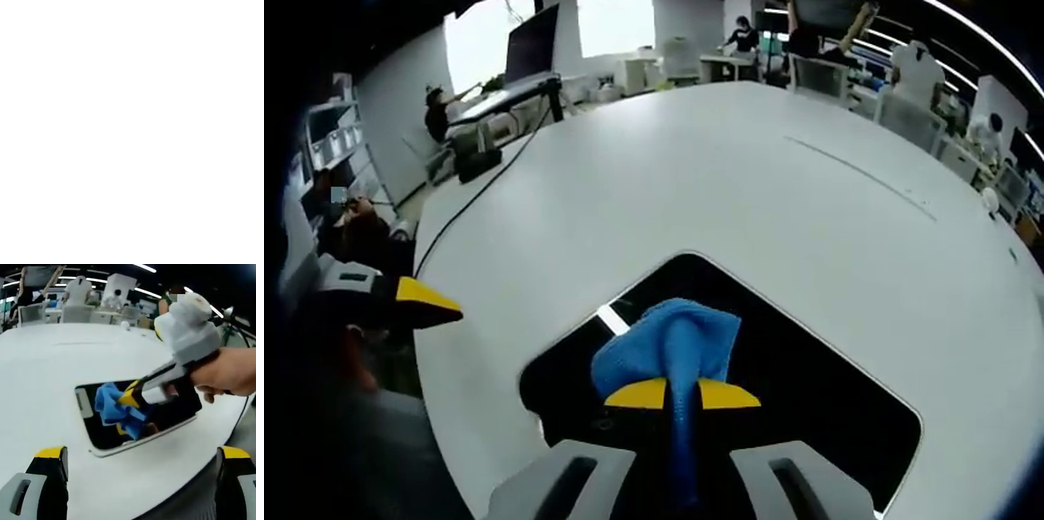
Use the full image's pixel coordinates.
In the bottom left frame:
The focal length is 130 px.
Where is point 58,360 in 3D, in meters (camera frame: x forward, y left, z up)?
(0.363, 0.213, 0.094)

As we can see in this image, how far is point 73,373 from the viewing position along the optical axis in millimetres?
320

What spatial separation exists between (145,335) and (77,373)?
0.830m

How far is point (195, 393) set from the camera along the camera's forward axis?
0.467ft

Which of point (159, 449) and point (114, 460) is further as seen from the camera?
point (159, 449)

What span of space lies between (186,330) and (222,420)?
281 millimetres

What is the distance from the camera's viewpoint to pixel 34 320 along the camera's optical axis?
1.372 metres

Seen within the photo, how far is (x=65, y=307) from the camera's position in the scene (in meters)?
1.304

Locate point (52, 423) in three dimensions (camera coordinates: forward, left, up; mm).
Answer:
(189, 123, -52)

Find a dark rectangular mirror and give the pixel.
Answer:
(172, 415)

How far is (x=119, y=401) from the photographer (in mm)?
220

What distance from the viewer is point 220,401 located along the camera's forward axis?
35.2 cm

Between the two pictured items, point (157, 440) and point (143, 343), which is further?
point (143, 343)

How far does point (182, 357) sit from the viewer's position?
0.439ft

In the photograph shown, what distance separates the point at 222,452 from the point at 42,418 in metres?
0.247

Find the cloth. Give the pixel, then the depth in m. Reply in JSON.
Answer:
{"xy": [118, 408], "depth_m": 0.217}

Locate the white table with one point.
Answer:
(12, 399)

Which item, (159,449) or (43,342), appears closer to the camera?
(159,449)

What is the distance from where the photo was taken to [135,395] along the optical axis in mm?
195

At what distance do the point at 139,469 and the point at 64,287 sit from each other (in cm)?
641.7
